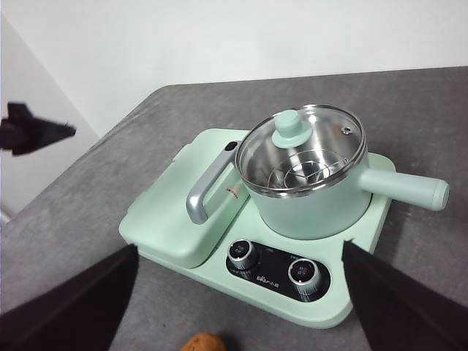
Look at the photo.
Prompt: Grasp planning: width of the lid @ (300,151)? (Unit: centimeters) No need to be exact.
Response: About 10 centimeters.

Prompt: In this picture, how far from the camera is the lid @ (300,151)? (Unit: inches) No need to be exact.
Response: About 15 inches.

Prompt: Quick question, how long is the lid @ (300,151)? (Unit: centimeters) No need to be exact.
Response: About 15 centimeters.

